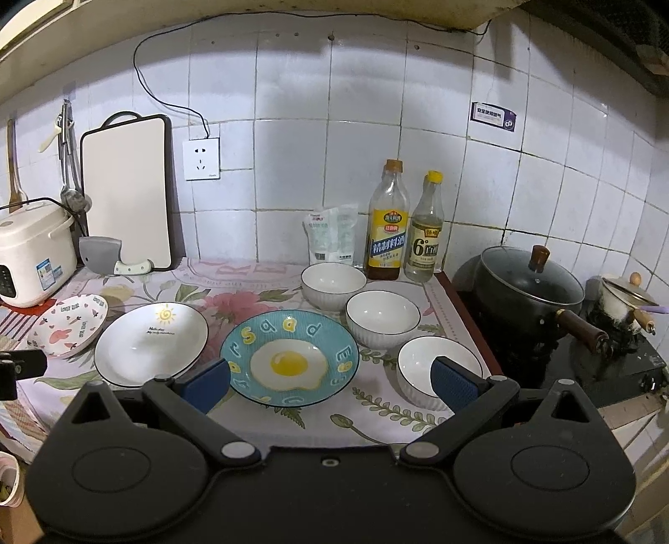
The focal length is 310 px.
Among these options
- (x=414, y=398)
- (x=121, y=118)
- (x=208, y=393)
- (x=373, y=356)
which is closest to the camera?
(x=208, y=393)

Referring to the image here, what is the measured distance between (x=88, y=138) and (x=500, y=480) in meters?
0.90

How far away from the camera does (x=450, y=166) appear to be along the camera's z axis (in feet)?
2.04

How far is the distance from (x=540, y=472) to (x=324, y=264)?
1.915 ft

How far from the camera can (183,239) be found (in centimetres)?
71.2

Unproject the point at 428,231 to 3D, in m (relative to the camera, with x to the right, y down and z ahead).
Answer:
(0.213, -0.127, 0.639)

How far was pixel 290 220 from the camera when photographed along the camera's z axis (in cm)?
69.5

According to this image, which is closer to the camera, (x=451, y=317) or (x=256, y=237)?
(x=451, y=317)

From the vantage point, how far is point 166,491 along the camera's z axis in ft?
0.14

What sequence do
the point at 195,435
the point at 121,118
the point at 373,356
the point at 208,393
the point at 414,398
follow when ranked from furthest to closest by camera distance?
the point at 121,118 → the point at 373,356 → the point at 414,398 → the point at 208,393 → the point at 195,435

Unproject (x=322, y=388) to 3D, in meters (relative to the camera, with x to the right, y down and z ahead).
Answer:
(-0.009, 0.134, 0.415)

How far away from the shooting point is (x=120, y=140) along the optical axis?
551 millimetres

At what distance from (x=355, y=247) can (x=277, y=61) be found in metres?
0.45

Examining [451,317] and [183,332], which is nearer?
[183,332]

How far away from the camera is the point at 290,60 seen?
506mm

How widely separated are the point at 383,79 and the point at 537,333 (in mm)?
585

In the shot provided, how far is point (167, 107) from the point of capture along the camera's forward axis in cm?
54.0

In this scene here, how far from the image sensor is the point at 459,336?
0.54m

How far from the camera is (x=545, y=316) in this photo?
46.8 centimetres

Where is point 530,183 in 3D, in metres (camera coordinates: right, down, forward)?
(0.502, -0.267, 0.629)

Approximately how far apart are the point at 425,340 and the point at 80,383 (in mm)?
553

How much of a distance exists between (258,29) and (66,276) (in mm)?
745

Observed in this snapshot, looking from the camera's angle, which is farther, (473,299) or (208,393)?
(473,299)
